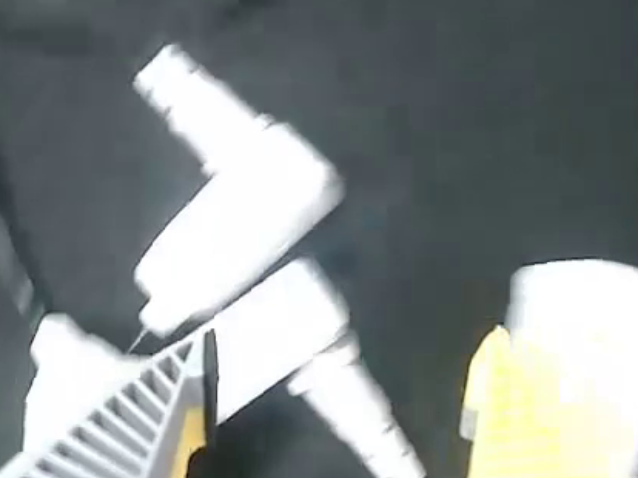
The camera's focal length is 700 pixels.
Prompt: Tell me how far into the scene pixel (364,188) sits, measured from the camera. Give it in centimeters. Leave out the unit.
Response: 19.3

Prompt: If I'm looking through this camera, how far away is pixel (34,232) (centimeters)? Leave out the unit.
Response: 20.0

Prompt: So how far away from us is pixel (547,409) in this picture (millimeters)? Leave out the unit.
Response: 106

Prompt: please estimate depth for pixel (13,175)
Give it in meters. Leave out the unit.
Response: 0.203

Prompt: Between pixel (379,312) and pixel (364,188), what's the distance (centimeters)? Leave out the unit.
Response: 3.4

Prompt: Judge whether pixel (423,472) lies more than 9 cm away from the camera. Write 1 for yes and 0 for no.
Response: 1

